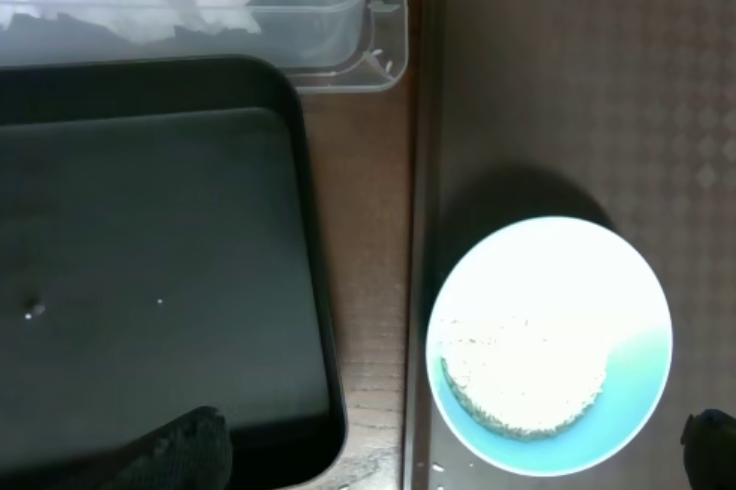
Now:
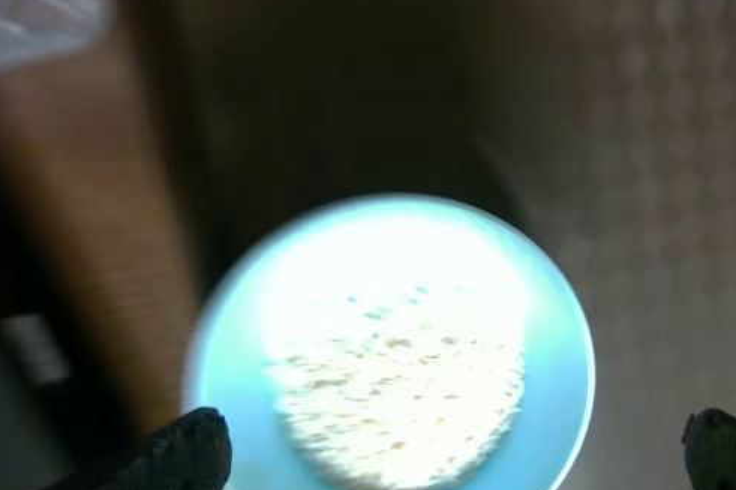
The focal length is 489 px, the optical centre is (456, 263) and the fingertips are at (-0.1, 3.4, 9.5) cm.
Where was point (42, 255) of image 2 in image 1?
[314, 215]
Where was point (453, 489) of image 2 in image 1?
[551, 435]
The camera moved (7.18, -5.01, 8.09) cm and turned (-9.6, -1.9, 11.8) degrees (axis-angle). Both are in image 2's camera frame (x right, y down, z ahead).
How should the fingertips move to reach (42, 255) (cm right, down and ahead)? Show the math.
Same point in image 1: (314, 215)
Lens distortion: small
With the camera's turn undone = (314, 215) rotated by (9.6, 1.9, -11.8) degrees = (313, 161)
Shift in x = 313 - 42 = 271 px
Pixels from centre = 313 - 456 = -143 px
Depth = (focal length * move right - pixels from centre * move ahead) / shift = (489 * 7.18 - (-143) * 8.09) / 271 = (3511.02 - (-1156.87)) / 271 = 4667.89 / 271 = 17.2 cm
Right of the camera ~ -14.8 cm
Down from the camera ~ -0.3 cm
Offset = (right, down, depth) - fingertips = (-14.8, -0.3, 17.2) - (-0.1, 3.4, 9.5) = (-14.7, -3.7, 7.7) cm
Would the fingertips close on that exact spot? no
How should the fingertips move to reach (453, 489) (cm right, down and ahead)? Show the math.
Same point in image 1: (551, 435)
Lens distortion: small
With the camera's turn undone = (551, 435) rotated by (9.6, 1.9, -11.8) degrees = (588, 325)
Shift in y = 325 - 489 = -164 px
Pixels from centre = 325 - 263 = 62 px
Depth = (focal length * move down - pixels from centre * move ahead) / shift = (489 * (-5.01) - 62 * 8.09) / (-164) = (-2449.89 - 501.58) / (-164) = -2951.47 / (-164) = 18.0 cm
Right of the camera = (x - centre x) * depth / focal length = (453 - 456) * 18.0 / 489 = -0.1 cm
Down from the camera = (y - centre y) * depth / focal length = (489 - 263) * 18.0 / 489 = 8.3 cm
Offset = (right, down, depth) - fingertips = (-0.1, 8.3, 18.0) - (-0.1, 3.4, 9.5) = (0.0, 4.9, 8.5) cm
Would the fingertips close on that exact spot? no
